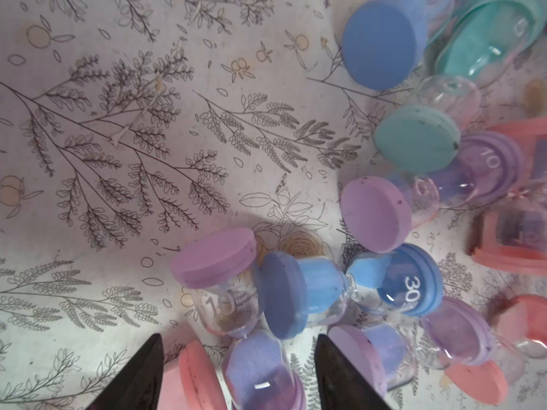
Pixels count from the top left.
How far away from the viewer does the blue hourglass @ (319,279) sit? Use a full sentence.
=> The image puts the blue hourglass @ (319,279) at a depth of 0.119 m.
In this image, how far are the gripper's fingertips from the pink cap @ (196,371)? Use a full sentence.
=> Measured at the fingertips, my distance to the pink cap @ (196,371) is 0.041 m.
which direction should the robot hand go, and how much, to face the blue hourglass @ (319,279) straight on
Use a full sentence.
=> Centering the claw on the blue hourglass @ (319,279) means moving it 0.041 m to the right and 0.005 m up.
How much should the end effector move right or left, up or down, and forward or back to get to the purple hourglass @ (258,372)? Use a full sentence.
=> To touch the purple hourglass @ (258,372), the robot must shift its gripper 0.009 m to the right, 0.034 m down and 0.008 m forward.
